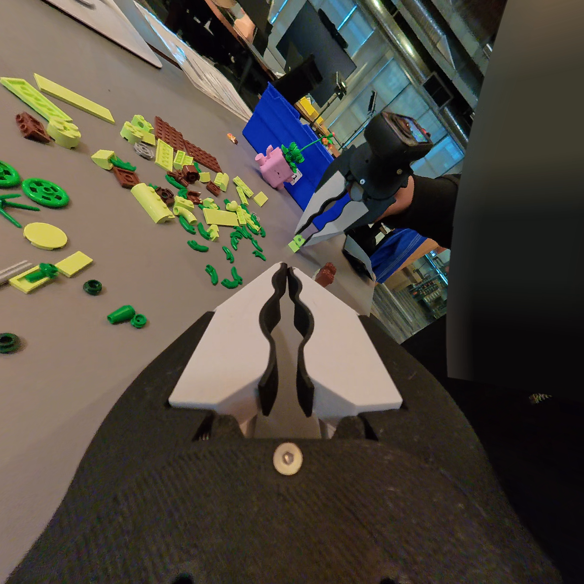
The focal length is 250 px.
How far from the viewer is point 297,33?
4916 millimetres

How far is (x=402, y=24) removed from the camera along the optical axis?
470.0cm

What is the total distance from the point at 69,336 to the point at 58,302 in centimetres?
1.8

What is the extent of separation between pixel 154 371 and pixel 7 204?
132 mm

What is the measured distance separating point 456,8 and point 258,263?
5.225 meters

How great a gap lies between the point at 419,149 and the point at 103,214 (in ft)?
0.913

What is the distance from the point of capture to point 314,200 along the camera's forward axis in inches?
13.14

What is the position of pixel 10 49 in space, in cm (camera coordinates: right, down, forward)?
(-20.8, -17.9, 18.1)

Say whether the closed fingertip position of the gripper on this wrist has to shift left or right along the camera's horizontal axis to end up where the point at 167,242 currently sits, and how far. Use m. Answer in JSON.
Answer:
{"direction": "left", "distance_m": 0.097}

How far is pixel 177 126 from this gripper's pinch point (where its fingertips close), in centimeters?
29.8

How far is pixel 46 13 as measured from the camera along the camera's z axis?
9.44 inches

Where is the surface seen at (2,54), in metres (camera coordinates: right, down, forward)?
(-0.204, -0.168, 0.173)

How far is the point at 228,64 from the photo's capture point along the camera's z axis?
231.3cm

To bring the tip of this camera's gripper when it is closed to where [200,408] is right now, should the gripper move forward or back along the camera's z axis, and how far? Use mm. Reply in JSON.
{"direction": "back", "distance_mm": 89}

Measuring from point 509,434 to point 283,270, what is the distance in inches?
8.92

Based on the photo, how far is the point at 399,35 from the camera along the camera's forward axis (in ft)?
15.760

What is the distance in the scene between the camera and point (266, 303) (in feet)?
0.330

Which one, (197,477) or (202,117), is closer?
(197,477)

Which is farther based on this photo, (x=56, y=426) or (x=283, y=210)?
(x=283, y=210)

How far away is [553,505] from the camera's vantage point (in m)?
0.156

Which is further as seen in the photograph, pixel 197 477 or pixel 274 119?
pixel 274 119

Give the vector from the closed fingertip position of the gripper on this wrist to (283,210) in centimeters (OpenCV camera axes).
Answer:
(-1.5, -13.3, 28.9)

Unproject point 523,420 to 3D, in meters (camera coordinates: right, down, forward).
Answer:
(0.180, 0.100, 0.191)

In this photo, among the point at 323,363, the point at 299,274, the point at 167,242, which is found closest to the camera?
the point at 323,363

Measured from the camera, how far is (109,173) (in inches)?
7.32

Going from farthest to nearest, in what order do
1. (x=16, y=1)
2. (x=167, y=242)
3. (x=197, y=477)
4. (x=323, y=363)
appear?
(x=16, y=1), (x=167, y=242), (x=323, y=363), (x=197, y=477)
